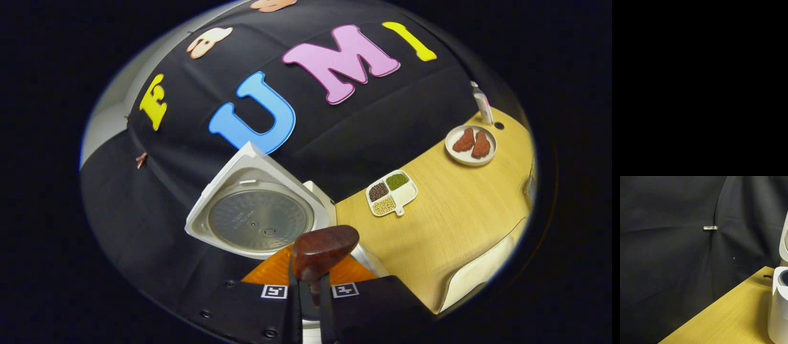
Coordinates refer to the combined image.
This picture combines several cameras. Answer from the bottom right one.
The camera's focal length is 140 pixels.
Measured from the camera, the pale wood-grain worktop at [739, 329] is 13 in away.
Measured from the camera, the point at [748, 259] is 35 in away.
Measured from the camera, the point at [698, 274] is 39 in away.
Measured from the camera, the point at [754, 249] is 34 in away.
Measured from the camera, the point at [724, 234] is 37 in away.
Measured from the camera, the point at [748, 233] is 34 in away.
